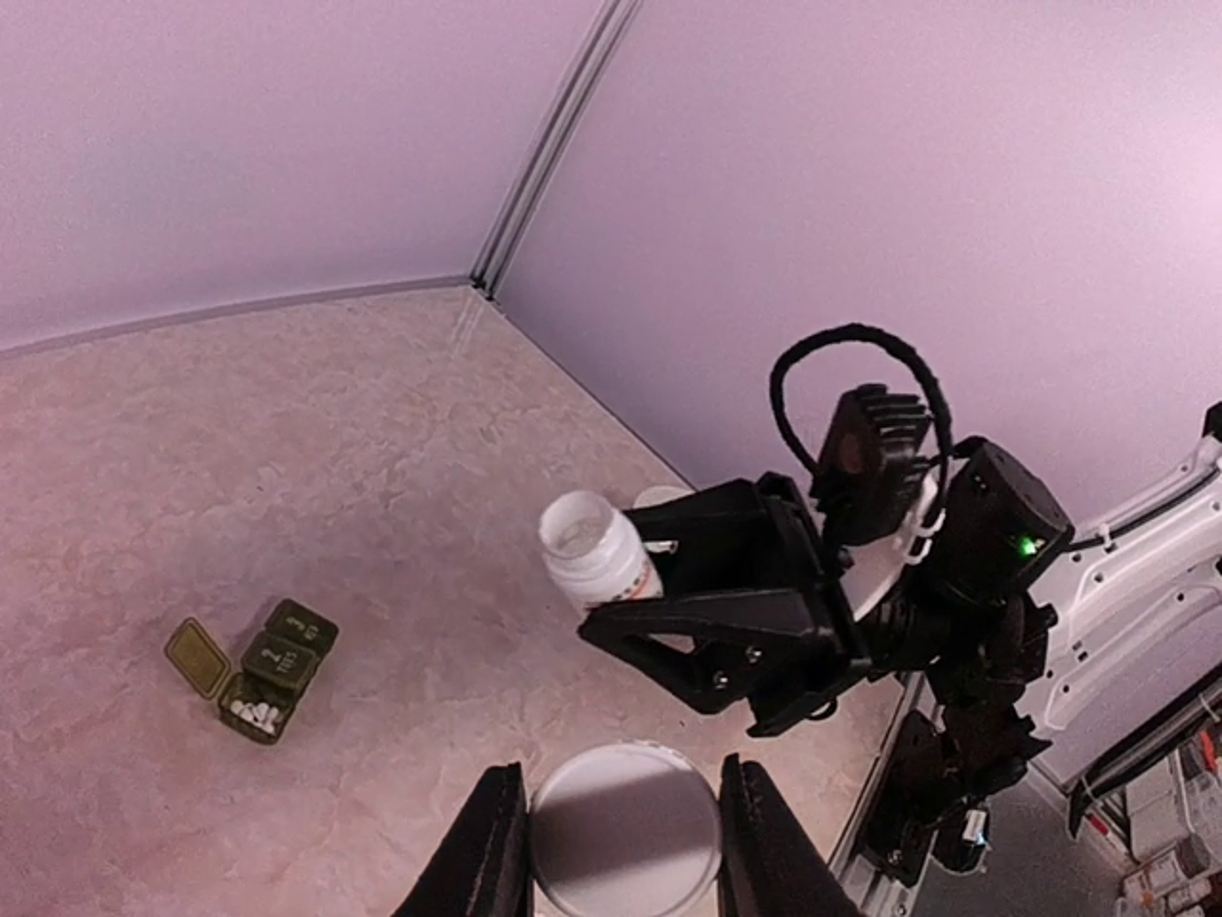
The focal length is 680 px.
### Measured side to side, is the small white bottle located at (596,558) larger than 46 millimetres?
no

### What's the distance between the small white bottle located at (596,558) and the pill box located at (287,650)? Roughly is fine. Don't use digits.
two hundred thirty-five millimetres

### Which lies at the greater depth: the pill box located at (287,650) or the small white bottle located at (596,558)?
the pill box

